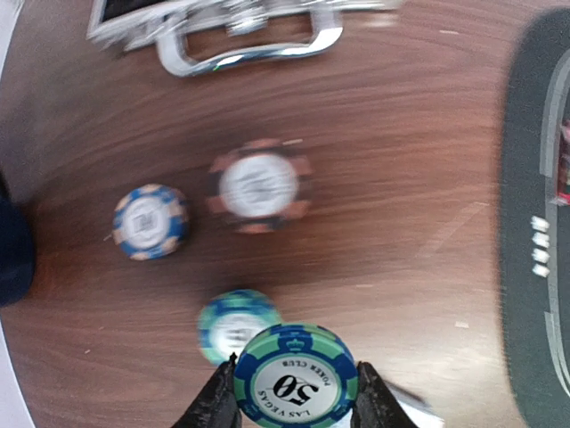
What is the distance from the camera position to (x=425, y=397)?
0.160 m

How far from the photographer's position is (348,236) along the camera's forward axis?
16.4 centimetres

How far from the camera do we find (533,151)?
0.527 ft

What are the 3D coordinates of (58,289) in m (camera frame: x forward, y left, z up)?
(0.167, 0.168, -0.048)

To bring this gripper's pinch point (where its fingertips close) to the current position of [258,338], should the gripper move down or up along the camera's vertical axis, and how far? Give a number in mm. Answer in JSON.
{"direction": "up", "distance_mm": 18}

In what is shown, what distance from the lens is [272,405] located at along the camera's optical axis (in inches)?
3.31

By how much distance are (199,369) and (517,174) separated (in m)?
0.242

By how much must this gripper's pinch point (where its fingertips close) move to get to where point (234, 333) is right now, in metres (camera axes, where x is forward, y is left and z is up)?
(0.044, 0.029, 0.000)

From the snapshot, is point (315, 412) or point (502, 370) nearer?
point (315, 412)

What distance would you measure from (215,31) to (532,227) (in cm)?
25.2

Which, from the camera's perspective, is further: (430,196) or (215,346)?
(430,196)

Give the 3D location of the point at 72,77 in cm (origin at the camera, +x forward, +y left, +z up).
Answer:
(17.1, 17.1, 11.3)

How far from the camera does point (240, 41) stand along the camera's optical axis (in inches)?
6.62

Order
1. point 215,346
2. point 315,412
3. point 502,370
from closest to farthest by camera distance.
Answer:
point 315,412 < point 215,346 < point 502,370

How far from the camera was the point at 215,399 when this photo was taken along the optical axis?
6.9 cm

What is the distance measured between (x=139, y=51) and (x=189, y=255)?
0.149 metres

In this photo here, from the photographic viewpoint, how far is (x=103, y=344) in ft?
0.541

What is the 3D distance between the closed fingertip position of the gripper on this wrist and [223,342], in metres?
0.057

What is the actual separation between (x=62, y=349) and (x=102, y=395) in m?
0.046

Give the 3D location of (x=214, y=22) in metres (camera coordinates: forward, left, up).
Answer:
(0.163, 0.052, 0.132)

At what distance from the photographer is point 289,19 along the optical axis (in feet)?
0.551

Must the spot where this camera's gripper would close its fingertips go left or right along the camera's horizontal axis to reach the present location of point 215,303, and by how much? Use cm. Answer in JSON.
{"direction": "left", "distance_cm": 4.0}

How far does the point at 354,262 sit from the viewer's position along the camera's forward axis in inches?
6.43

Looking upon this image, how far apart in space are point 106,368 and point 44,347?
0.217 feet

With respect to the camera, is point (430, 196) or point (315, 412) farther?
point (430, 196)

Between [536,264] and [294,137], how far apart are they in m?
0.184

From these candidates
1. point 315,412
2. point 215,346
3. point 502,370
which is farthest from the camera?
point 502,370
